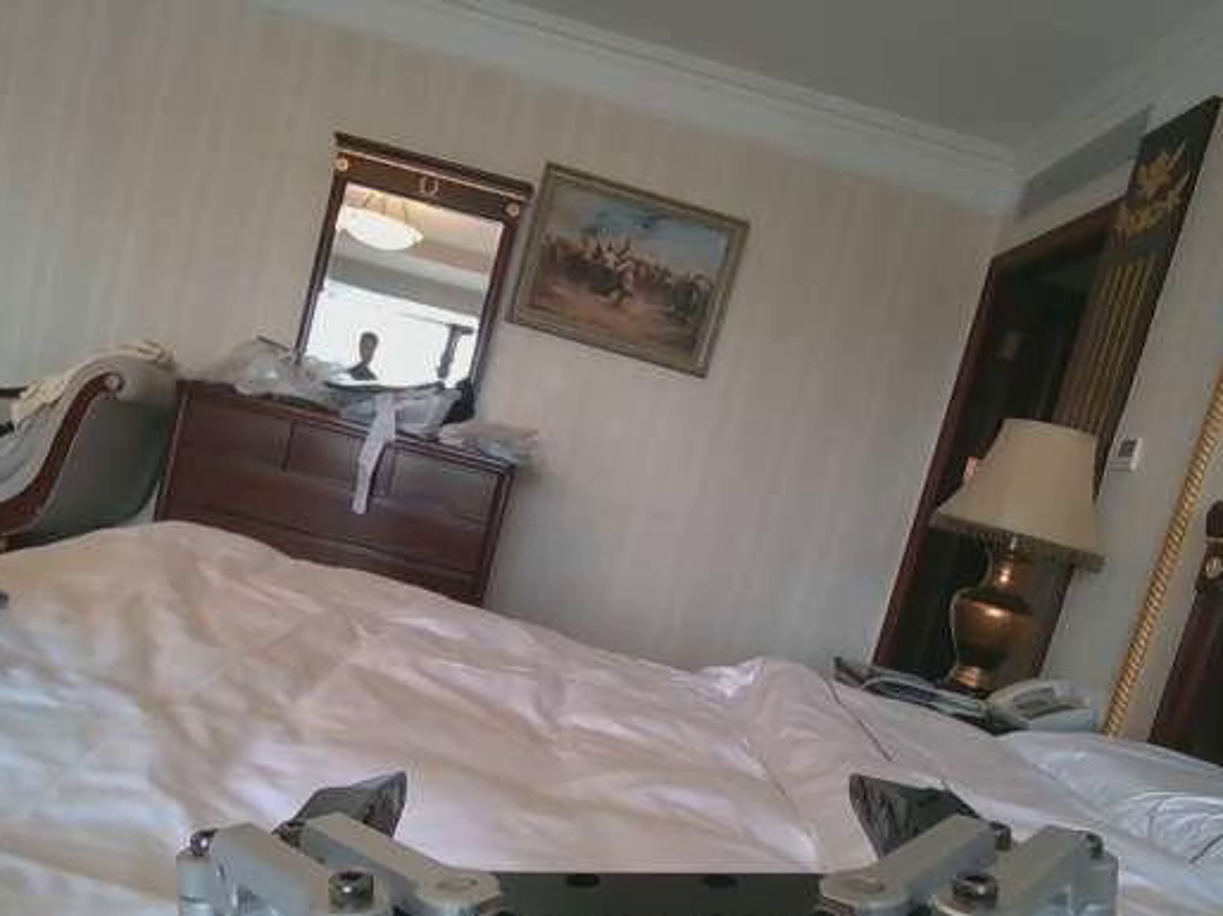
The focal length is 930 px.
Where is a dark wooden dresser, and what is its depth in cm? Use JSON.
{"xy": [265, 469], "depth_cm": 318.0}
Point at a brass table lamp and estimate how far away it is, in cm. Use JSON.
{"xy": [1026, 500], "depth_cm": 230.8}
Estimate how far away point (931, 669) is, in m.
3.72
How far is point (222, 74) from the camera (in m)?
3.48
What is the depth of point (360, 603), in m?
1.52
